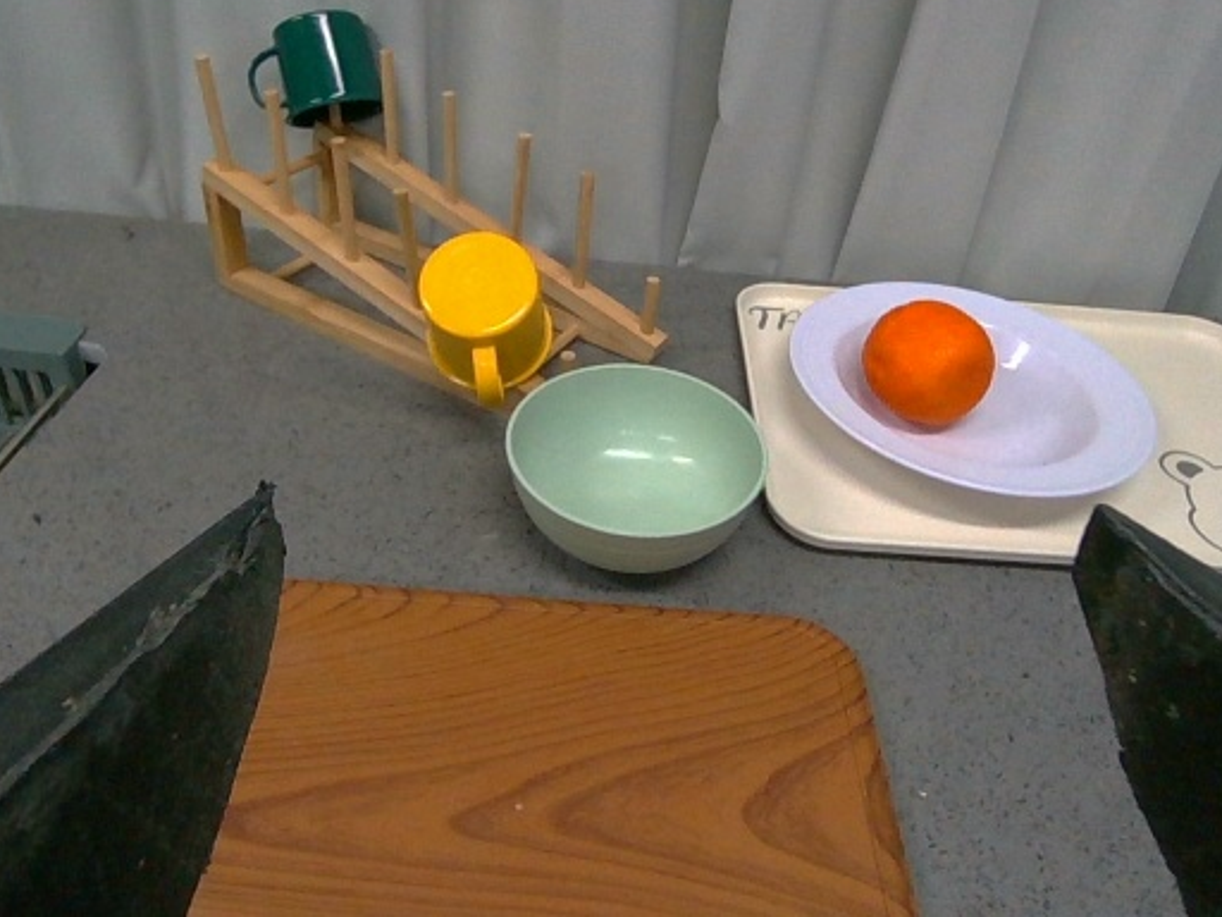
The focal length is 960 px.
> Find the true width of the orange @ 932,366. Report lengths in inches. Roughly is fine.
3 in.
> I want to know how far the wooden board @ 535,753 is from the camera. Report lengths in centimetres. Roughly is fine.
39 cm.
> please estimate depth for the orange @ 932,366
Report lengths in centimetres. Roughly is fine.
57 cm.
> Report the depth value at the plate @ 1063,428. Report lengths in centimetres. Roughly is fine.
62 cm.
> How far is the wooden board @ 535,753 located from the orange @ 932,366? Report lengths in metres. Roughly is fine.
0.33 m.
